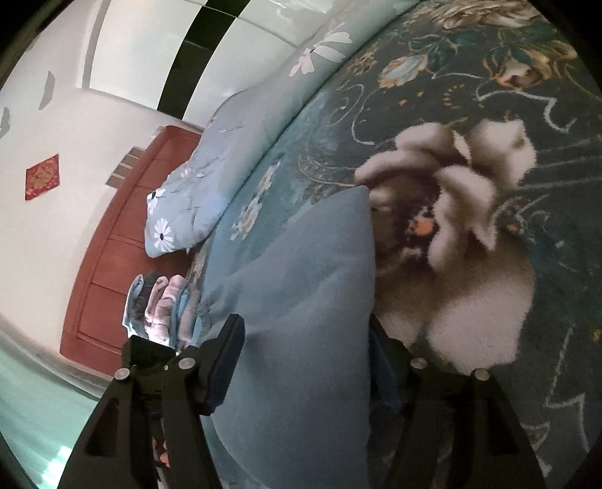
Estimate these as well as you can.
Q1. Find the depth of the surface at (x=210, y=149). (Unit: cm) Reply in plain English.
A1. I'd estimate 98.3 centimeters.

Q2. i need the depth for the light blue flowered quilt at (x=195, y=181)
(Unit: cm) Reply in plain English.
A2. I'd say 92.6 centimeters.

